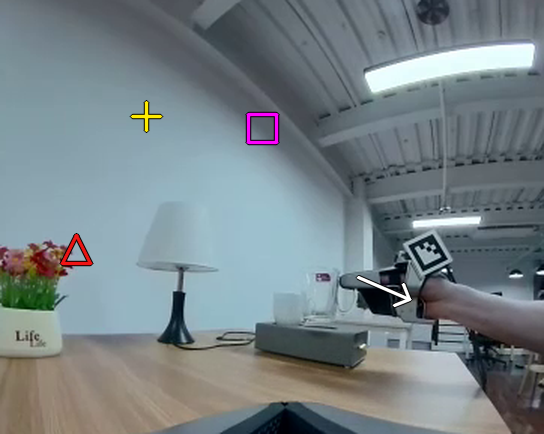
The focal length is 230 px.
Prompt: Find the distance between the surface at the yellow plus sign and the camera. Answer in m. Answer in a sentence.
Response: Relative to the camera, the surface at the yellow plus sign sits at a depth of 1.22 metres.

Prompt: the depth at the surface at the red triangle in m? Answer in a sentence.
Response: The depth of the surface at the red triangle is 0.83 metres.

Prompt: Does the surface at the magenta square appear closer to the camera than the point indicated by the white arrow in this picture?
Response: No.

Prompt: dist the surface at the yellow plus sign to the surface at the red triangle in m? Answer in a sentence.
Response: The straight-line distance between the surface at the yellow plus sign and the surface at the red triangle is 0.82 metres.

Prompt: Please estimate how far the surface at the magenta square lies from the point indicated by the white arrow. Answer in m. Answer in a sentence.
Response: Measured point to point, the surface at the magenta square and the point indicated by the white arrow are 2.03 metres apart.

